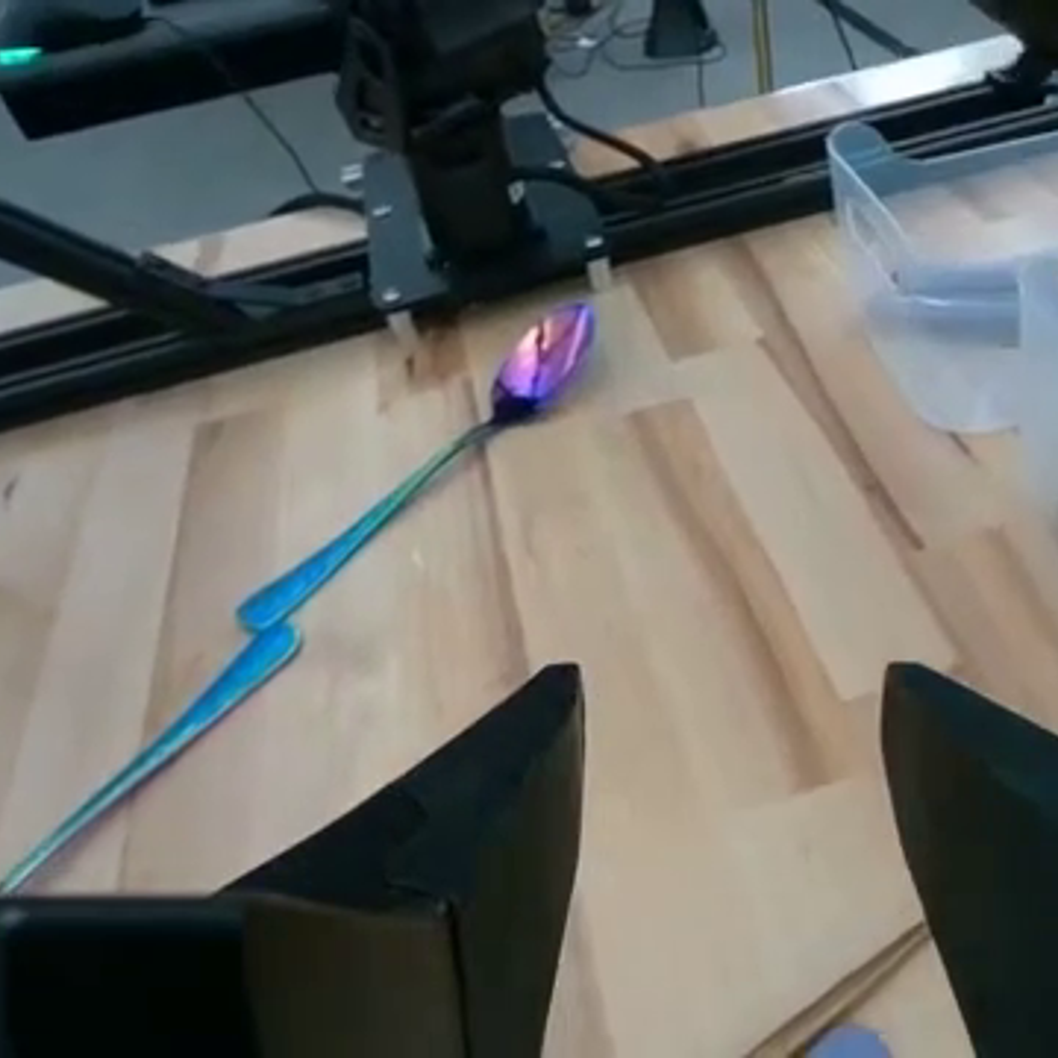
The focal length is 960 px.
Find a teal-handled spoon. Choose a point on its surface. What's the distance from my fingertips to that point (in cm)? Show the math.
Where the fingertips would meet: pixel (750, 696), depth ≈ 10.9 cm
Teal-handled spoon: pixel (542, 362), depth ≈ 42.3 cm
Forward = object depth - fingertip depth = 42.3 - 10.9 = 31.4 cm
Right of the fingertips ≈ -6.2 cm
Down from the fingertips ≈ -9.4 cm
Distance = √(forward² + right² + down²) = √(31.4² + (-6.2)² + (-9.4)²) = 33.4 cm
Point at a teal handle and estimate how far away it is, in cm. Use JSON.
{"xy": [289, 592], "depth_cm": 37.2}
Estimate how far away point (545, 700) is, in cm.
9.3
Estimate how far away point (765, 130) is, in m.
0.61
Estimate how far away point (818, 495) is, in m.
0.37
